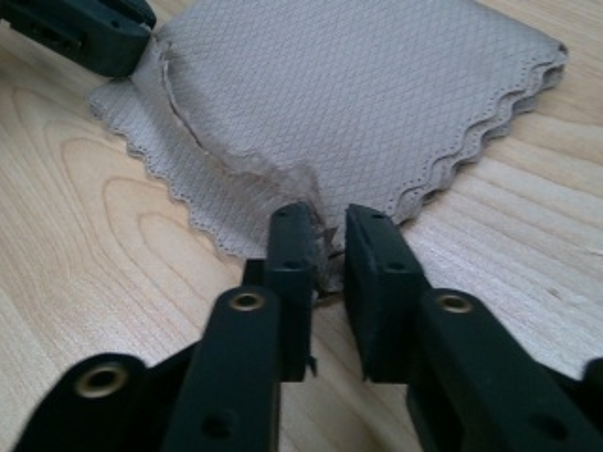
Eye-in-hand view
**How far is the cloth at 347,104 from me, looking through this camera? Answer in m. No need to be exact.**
Along the camera's viewing axis, the cloth at 347,104 is 0.12 m out.

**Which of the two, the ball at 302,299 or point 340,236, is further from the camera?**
I can't find the ball in this picture.

